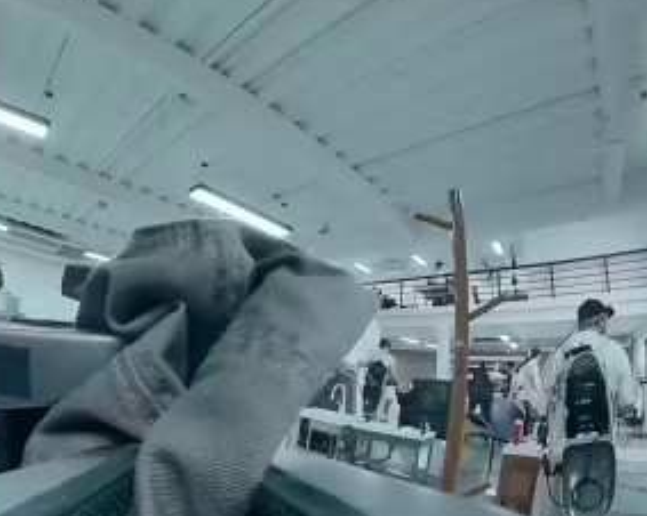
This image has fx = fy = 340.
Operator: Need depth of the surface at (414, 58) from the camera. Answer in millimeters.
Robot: 2243 mm
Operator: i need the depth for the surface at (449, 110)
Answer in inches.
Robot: 108.2 in
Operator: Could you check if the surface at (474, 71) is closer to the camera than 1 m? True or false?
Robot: false
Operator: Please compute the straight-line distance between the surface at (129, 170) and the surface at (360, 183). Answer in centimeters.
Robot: 244.6 cm
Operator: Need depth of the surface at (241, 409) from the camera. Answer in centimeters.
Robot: 8.5 cm
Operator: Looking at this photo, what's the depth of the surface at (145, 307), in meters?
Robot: 0.099 m
